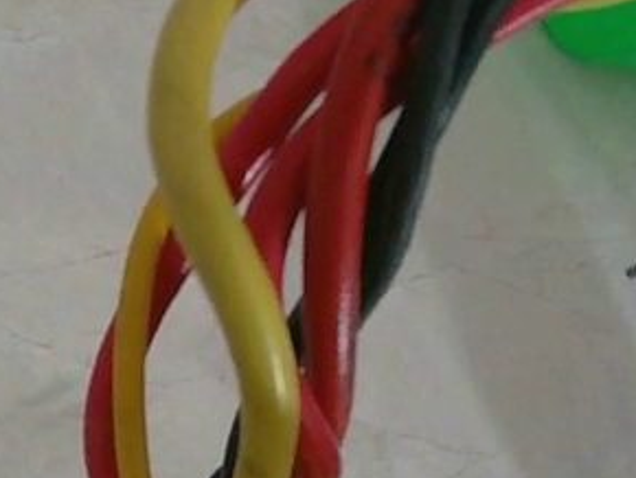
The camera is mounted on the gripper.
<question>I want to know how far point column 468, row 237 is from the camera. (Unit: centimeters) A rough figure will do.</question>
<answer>Somewhere near 41 cm.</answer>
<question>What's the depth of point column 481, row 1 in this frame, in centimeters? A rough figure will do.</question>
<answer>Depth: 6 cm.</answer>
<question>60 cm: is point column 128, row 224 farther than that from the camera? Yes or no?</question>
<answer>no</answer>
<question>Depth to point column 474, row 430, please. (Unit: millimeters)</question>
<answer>Roughly 379 mm from the viewpoint.</answer>
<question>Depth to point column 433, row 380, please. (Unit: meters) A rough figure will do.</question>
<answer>Roughly 0.37 m from the viewpoint.</answer>
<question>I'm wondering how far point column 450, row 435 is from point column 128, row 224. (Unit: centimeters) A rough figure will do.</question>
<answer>Best guess: 17 cm.</answer>
